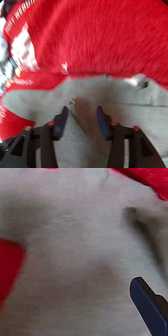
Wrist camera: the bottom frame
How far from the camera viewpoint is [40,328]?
11.0 cm

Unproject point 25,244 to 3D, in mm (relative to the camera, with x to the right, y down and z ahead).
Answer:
(-53, -6, 137)

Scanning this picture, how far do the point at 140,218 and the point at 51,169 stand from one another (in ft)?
0.47

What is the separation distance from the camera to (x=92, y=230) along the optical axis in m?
0.17

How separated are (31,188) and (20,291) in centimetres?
11.2

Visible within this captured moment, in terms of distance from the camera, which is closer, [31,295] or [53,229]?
[31,295]

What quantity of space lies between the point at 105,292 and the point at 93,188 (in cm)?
13.5

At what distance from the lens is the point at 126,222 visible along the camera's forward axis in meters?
0.19

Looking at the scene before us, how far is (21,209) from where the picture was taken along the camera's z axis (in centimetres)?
14.5

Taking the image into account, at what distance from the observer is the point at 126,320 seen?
0.14 metres

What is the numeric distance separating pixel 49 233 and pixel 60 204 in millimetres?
41

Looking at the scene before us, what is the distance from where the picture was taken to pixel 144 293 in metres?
0.10

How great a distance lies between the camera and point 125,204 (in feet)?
0.69

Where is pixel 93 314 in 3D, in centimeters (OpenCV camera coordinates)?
(0.9, 5.3, 12.8)

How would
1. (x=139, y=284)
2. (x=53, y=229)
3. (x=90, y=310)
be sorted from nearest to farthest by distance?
(x=139, y=284) < (x=90, y=310) < (x=53, y=229)

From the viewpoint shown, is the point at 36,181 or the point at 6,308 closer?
the point at 6,308

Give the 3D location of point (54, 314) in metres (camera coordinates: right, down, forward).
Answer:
(-0.022, 0.050, 0.118)

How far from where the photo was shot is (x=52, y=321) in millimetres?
115

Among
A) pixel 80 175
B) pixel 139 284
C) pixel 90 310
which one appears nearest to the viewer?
pixel 139 284

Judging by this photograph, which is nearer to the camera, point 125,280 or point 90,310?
point 90,310

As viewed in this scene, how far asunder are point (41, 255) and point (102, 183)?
139 millimetres

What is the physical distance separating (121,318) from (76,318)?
4.3 centimetres

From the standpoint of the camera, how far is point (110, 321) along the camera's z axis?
0.13 metres
